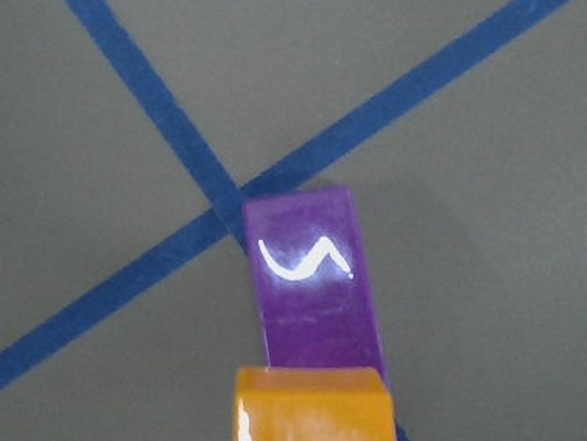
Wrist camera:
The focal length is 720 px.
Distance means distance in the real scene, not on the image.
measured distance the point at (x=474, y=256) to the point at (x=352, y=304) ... 52 millimeters
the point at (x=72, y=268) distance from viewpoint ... 223 millimeters
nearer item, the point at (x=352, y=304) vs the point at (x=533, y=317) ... the point at (x=352, y=304)
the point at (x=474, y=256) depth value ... 226 millimeters
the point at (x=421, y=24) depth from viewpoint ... 219 millimeters
